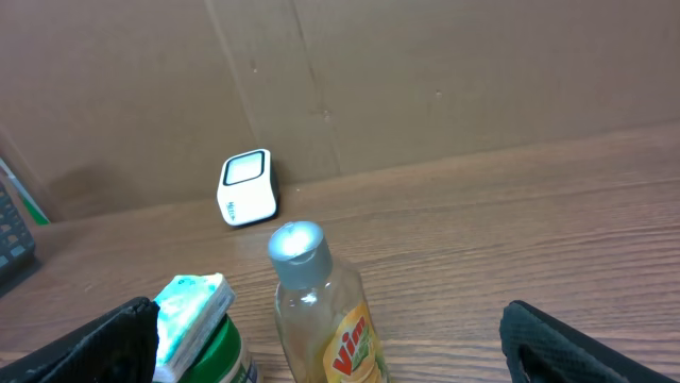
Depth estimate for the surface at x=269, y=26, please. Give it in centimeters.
About 55.6cm.
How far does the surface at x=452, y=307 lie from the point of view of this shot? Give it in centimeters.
About 31.6cm.
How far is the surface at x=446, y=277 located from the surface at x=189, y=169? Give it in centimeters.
About 58.0cm.
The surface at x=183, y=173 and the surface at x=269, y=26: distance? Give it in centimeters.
About 36.6cm.
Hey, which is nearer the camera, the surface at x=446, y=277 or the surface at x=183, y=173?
The surface at x=446, y=277.
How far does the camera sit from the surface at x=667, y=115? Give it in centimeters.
About 50.5cm.
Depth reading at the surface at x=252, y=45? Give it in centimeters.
About 57.6cm.
